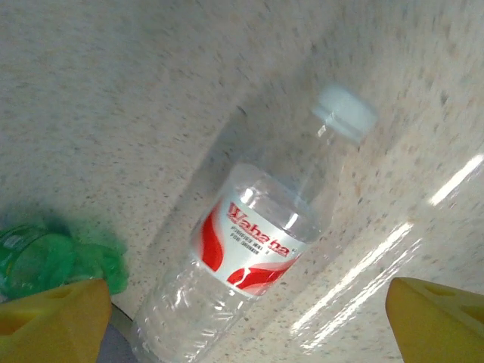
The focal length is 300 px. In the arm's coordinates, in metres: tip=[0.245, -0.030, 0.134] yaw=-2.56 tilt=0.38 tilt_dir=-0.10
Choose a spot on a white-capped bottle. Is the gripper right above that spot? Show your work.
White-capped bottle: at (271, 209)
Spot straight below the gripper: (282, 227)
Offset right in the picture ~ -0.006 m
Offset up in the picture ~ 0.007 m
Picture right, in the arm's axes = (cos(yaw), sin(yaw)) = (cos(-2.56), sin(-2.56)) = (-0.836, -0.549)
Picture up, in the arm's axes = (-sin(yaw), cos(yaw)) = (0.549, -0.836)
Move = offset right * picture right + offset up * picture up = -0.006 * (-0.836, -0.549) + 0.007 * (0.549, -0.836) = (0.009, -0.003) m
Target = tip + move = (0.245, -0.030) + (0.009, -0.003) = (0.254, -0.033) m
Length of the move = sqrt(0.009**2 + (-0.003)**2) = 0.009 m
Lined up (within 0.02 m)? 0.009 < 0.02, so yes
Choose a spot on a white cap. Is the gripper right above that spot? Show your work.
White cap: at (340, 109)
Spot straight below the gripper: (282, 227)
Offset right in the picture ~ 0.025 m
Offset up in the picture ~ 0.056 m
Picture right, in the arm's axes = (cos(yaw), sin(yaw)) = (cos(-2.56), sin(-2.56)) = (-0.836, -0.549)
Picture up, in the arm's axes = (-sin(yaw), cos(yaw)) = (0.549, -0.836)
Move = offset right * picture right + offset up * picture up = 0.025 * (-0.836, -0.549) + 0.056 * (0.549, -0.836) = (0.010, -0.061) m
Target = tip + move = (0.245, -0.030) + (0.010, -0.061) = (0.255, -0.091) m
Length of the move = sqrt(0.010**2 + (-0.061)**2) = 0.062 m
Lined up (within 0.02 m)? 0.062 >= 0.02, so no
